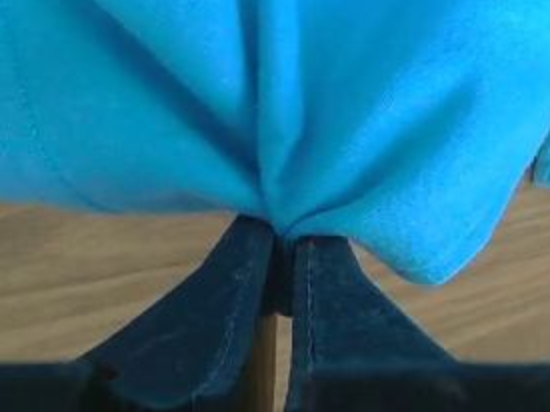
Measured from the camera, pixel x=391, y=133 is 14.1 cm away.
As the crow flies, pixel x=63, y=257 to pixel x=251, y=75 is 9.1 cm.
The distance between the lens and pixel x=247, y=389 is 8.3 cm.
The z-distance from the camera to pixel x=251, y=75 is 14.7 cm.
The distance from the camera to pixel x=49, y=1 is 15.0 cm.
